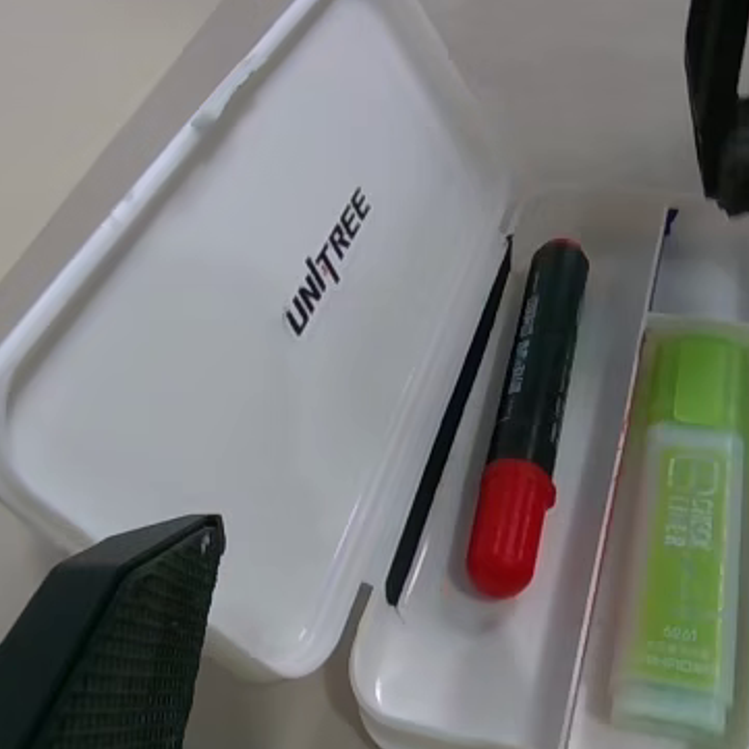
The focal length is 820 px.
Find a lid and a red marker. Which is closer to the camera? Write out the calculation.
Lid: pixel (247, 347), depth: about 16.6 cm
Red marker: pixel (515, 501), depth: about 19.7 cm
Comparison: 16.6 < 19.7
Closer to the camera: lid
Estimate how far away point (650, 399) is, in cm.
22.2
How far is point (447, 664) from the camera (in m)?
0.189
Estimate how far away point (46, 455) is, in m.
0.127
